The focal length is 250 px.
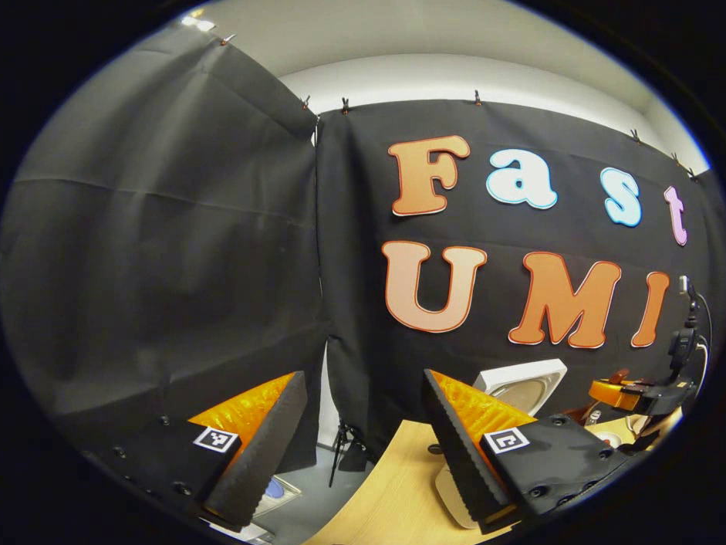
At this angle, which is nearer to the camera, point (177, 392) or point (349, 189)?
point (177, 392)

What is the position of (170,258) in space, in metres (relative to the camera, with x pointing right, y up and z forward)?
(-0.360, 0.030, 0.358)

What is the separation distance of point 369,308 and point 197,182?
27.87 inches

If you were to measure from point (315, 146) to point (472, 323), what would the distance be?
3.217 feet

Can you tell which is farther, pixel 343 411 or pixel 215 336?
pixel 343 411

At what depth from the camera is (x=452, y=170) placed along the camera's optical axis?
0.697m

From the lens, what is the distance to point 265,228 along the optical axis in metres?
0.634

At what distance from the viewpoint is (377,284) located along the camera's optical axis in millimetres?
855

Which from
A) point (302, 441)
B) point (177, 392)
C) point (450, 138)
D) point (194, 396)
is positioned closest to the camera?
point (177, 392)

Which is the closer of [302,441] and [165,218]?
[165,218]

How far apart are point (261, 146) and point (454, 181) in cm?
61.3

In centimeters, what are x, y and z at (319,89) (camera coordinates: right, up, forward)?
(-20.8, 100.4, 86.2)

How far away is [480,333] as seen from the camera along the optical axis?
665 millimetres

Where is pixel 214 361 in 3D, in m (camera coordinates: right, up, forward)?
(-0.311, -0.212, 0.420)

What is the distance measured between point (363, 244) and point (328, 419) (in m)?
0.863

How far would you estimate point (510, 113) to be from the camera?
58.5 centimetres

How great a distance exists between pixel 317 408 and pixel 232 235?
829mm

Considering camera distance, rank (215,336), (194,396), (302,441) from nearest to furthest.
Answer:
1. (194,396)
2. (215,336)
3. (302,441)

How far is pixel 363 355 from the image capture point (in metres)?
0.899

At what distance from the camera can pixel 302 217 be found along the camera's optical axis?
0.820 m

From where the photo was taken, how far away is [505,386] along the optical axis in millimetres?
339

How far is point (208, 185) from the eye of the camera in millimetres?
445

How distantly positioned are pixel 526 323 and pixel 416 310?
0.357 meters
